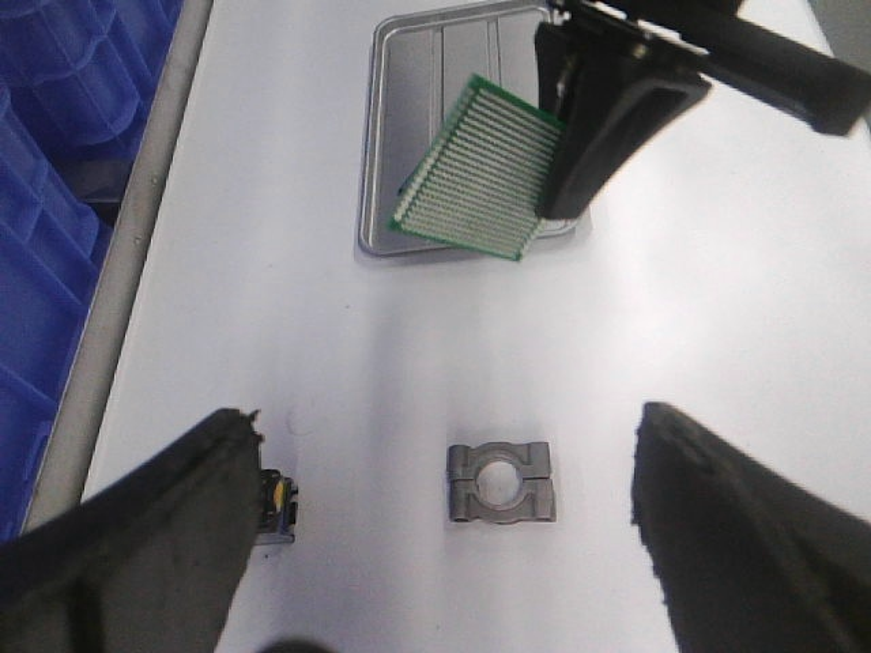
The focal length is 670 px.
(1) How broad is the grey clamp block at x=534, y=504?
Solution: Somewhere near 51 millimetres.
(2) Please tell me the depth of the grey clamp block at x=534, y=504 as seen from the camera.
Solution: It's roughly 330 millimetres from the lens.
